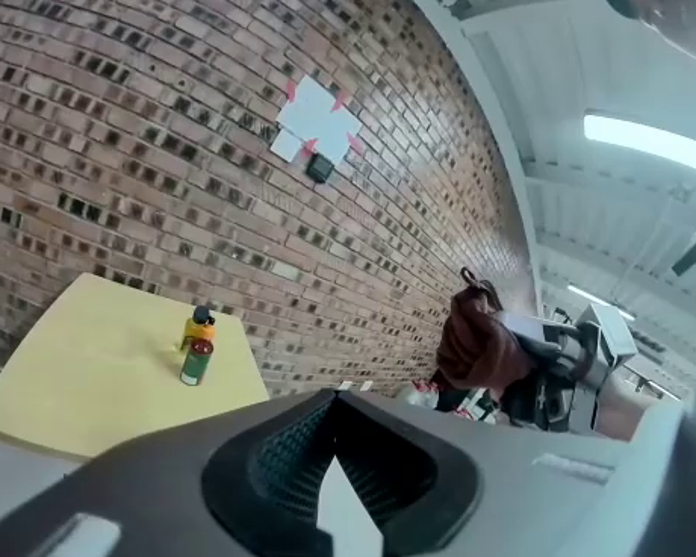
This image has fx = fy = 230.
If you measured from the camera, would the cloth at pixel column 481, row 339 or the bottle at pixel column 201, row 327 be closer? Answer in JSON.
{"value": "cloth"}
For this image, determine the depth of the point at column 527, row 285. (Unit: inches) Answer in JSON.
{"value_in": 131.7}
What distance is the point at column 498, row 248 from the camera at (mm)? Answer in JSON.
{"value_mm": 2047}
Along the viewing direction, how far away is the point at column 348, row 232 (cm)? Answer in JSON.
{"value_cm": 103.1}
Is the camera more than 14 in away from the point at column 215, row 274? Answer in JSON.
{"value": true}
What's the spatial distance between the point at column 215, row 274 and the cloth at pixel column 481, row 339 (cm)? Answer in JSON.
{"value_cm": 84.8}
